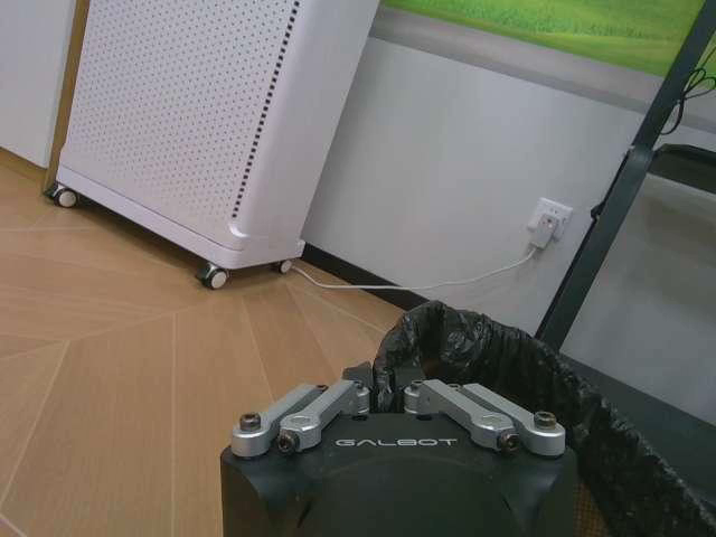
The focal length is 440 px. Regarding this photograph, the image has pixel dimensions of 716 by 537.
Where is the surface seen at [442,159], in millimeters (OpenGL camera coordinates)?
(229, 321, -1211)

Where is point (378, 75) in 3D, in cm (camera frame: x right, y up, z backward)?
(5.6, 56.9, -124.6)

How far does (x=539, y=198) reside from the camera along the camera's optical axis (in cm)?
113.1

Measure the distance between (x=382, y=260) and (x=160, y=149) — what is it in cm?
65.6

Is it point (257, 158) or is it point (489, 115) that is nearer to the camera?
point (257, 158)

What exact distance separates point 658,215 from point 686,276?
0.160 meters

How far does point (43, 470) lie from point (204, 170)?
64.4 centimetres

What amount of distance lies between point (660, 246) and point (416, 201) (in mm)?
611

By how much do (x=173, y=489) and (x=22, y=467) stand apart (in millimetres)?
140

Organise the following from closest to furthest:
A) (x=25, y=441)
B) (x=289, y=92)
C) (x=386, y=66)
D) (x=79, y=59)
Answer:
1. (x=25, y=441)
2. (x=289, y=92)
3. (x=79, y=59)
4. (x=386, y=66)

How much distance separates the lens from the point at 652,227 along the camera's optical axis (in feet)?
3.447

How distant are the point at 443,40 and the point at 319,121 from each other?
1.473 ft

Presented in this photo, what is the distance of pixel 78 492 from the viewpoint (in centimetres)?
41.9

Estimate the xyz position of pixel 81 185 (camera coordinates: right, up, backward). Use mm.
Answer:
(-669, 220, -1057)

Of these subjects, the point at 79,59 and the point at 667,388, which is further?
the point at 667,388

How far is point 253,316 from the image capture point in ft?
3.004

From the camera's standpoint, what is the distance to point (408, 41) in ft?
3.950

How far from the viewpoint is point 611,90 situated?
1.044 metres

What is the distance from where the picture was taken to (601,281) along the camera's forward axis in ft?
3.618

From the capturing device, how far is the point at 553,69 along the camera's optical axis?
1.083 meters

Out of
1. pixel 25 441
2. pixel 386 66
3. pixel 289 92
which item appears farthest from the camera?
pixel 386 66

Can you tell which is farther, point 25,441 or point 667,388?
point 667,388

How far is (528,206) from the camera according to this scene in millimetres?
1143
